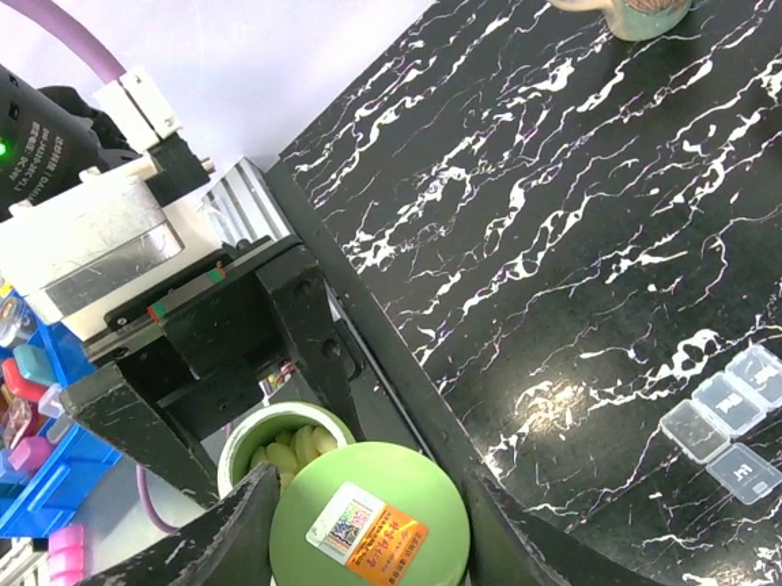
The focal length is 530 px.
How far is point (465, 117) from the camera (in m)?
0.55
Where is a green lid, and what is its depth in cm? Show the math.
Location: (367, 567)
Opposite edges: (271, 541), (468, 541)
Size in the image = 468 - 271 = 197 px
Real size ≈ 4.5 cm
Distance = focal length × real size / size in the image = 530 × 4.5 / 197 = 12.1 cm
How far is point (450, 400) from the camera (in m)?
0.48
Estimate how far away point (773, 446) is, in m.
0.35
